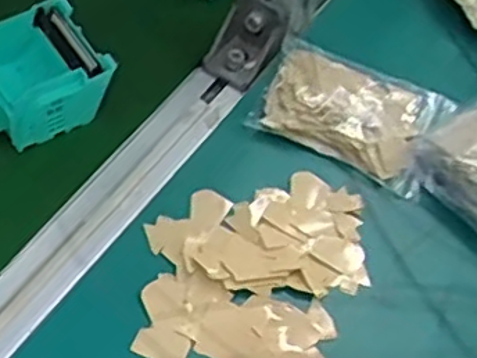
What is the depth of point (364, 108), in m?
0.47
